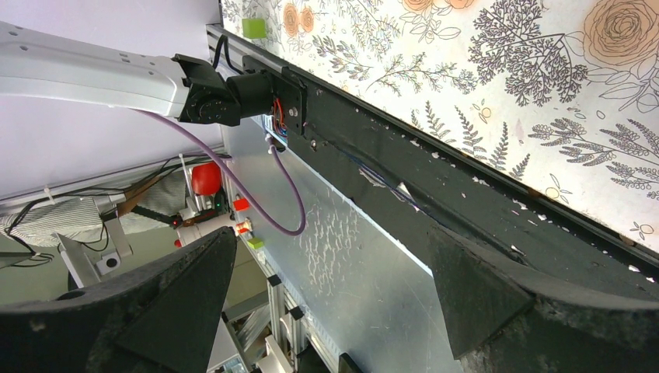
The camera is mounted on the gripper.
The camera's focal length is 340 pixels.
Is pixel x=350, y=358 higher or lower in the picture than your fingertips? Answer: Lower
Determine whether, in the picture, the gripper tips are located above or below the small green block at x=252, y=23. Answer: Below
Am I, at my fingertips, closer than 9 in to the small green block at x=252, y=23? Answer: No
